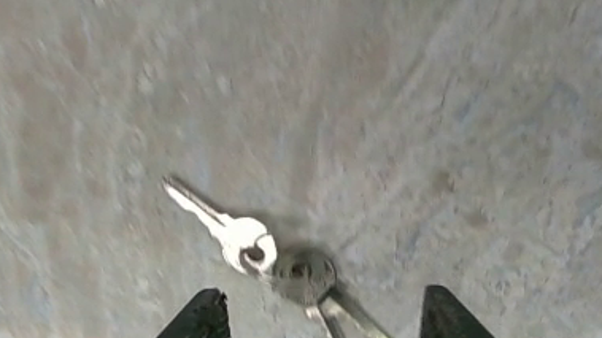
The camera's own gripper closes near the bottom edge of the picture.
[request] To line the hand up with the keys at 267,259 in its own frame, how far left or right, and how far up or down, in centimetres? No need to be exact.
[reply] left by 1 and down by 5
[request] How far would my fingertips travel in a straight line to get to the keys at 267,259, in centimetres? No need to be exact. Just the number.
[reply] 9
